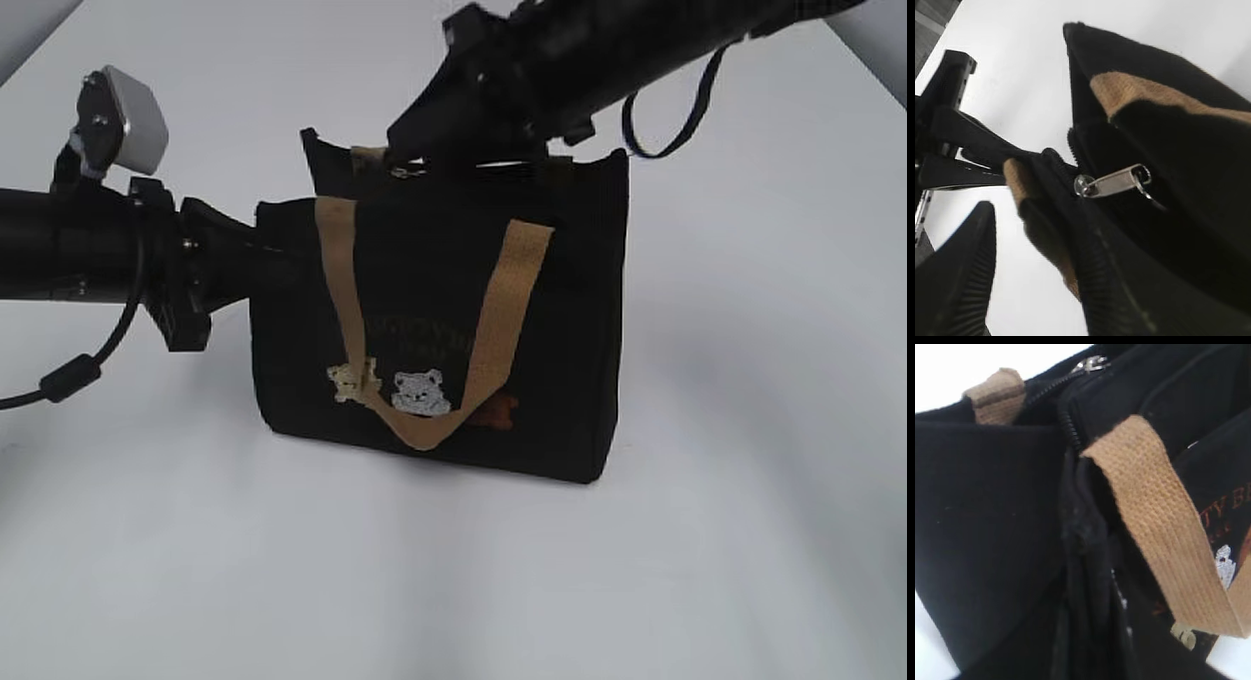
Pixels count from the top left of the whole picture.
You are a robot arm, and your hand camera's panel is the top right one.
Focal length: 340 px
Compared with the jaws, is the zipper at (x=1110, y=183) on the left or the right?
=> I'm going with right.
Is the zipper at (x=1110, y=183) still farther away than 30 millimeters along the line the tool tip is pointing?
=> no
